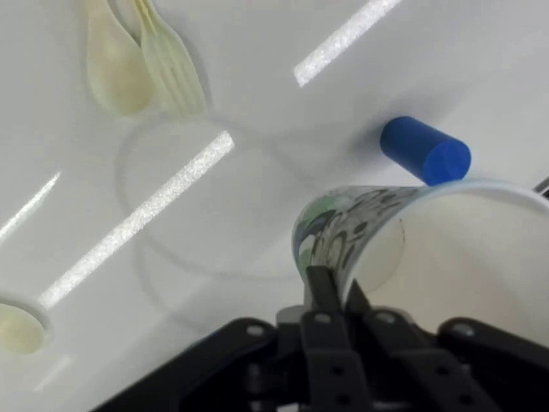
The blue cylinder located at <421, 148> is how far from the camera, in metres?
0.275 m
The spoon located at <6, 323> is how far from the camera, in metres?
0.329 m
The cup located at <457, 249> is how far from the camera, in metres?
0.200 m
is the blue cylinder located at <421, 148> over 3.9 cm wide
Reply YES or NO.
NO
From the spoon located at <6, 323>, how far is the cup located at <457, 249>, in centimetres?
28.9 cm
